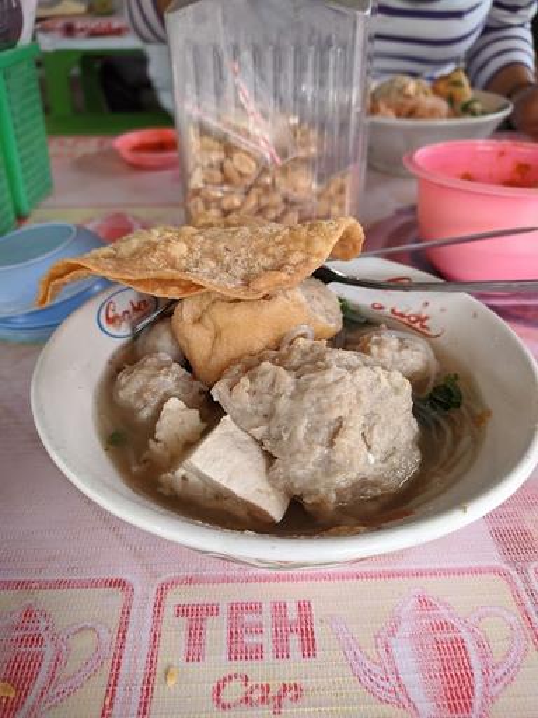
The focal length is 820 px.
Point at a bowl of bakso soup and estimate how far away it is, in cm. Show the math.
Pixel: (428, 115)
Edge pixels: (369, 131), (503, 97)
Size in pixels = √((503 − 369)² + (131 − 97)²) = 138 px
True size ≈ 15.9 cm
Depth = focal length × true size ÷ size in pixels = 820 × 15.9 ÷ 138 = 94.5 cm
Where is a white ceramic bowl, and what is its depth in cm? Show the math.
Pixel: (429, 132)
Edge pixels: (369, 150), (512, 107)
Size in pixels = √((512 − 369)² + (150 − 107)²) = 149 px
True size ≈ 16.8 cm
Depth = focal length × true size ÷ size in pixels = 820 × 16.8 ÷ 149 = 92.5 cm
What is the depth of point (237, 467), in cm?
48.5
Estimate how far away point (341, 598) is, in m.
0.480
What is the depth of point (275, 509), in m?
0.484
